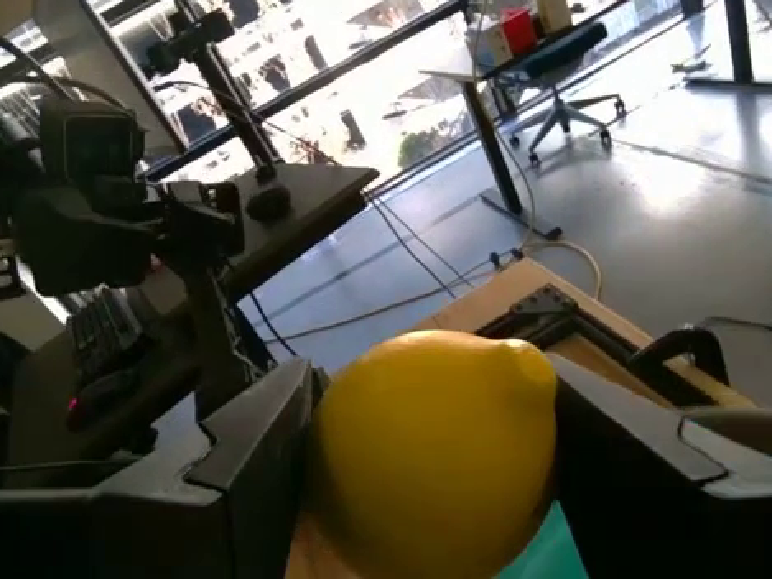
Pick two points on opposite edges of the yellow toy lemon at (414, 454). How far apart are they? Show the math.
Real span: about 3.8 cm
Opposite edges: (311, 454), (553, 454)
Apparent span = 553 - 311 = 242 px
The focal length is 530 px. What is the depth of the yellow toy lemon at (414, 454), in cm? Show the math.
Depth = focal length * real span / apparent span = 530 * 3.8 / 242 = 8.3 cm
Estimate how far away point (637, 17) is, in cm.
346.4
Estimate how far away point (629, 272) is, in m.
2.03
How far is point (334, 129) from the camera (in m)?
3.54
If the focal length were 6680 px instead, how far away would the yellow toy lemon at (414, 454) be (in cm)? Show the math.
Depth = focal length * real span / apparent span = 6680 * 3.8 / 242 = 104.9 cm
